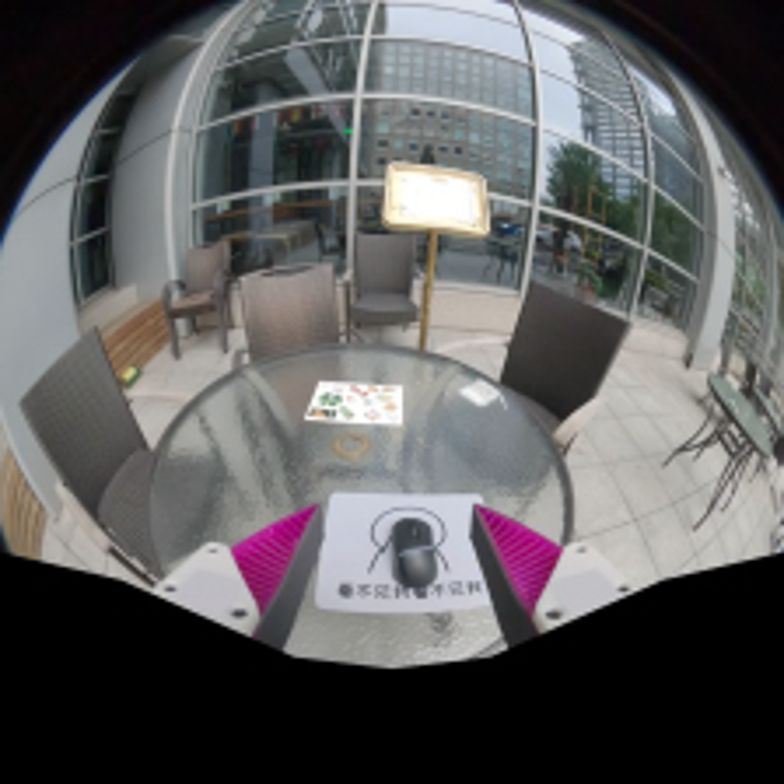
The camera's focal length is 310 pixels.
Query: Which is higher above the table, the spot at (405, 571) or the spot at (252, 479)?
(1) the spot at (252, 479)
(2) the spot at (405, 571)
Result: 2
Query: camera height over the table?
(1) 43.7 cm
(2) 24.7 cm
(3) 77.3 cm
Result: 1
